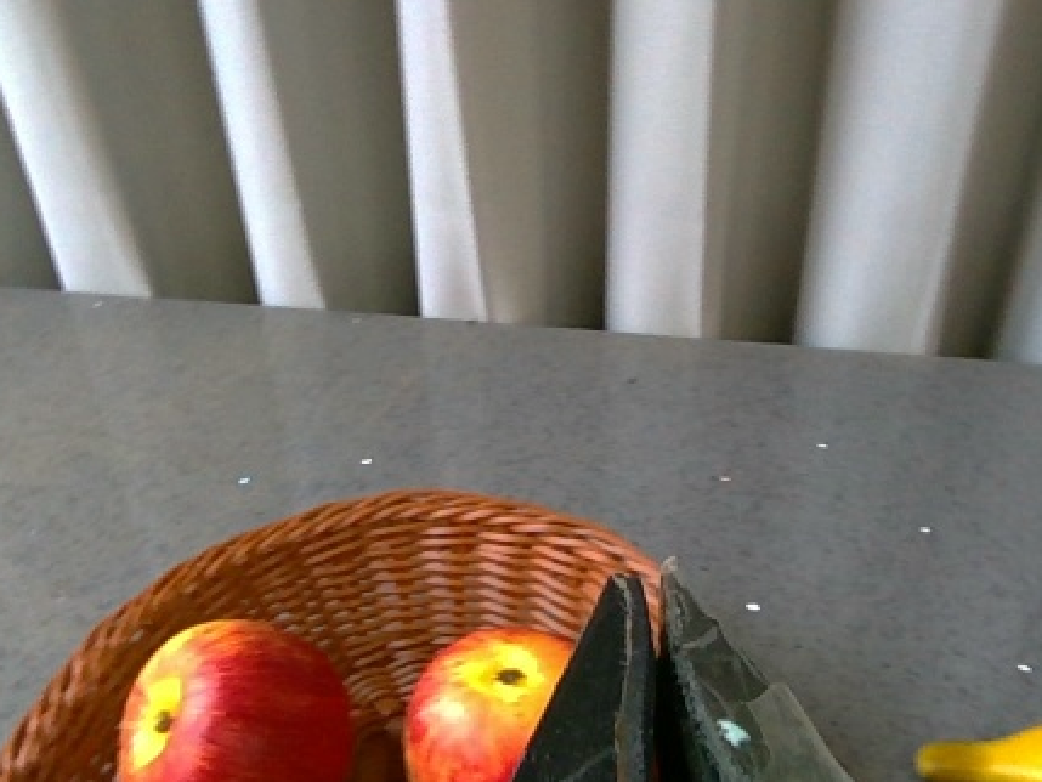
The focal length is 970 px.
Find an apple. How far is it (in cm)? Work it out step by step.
Pixel: (234, 732)
Edges: (121, 726), (354, 735)
Span in pixels = √((354 - 121)² + (735 - 726)²) = 233 px
True span ≈ 7.2 cm
Distance from the camera = focal length · true span / span in pixels = 970 · 7.2 / 233 = 30.0 cm
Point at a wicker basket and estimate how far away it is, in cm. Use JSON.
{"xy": [380, 579], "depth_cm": 39.2}
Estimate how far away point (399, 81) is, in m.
0.61
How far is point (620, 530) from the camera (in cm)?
48.8
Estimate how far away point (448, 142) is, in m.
0.57
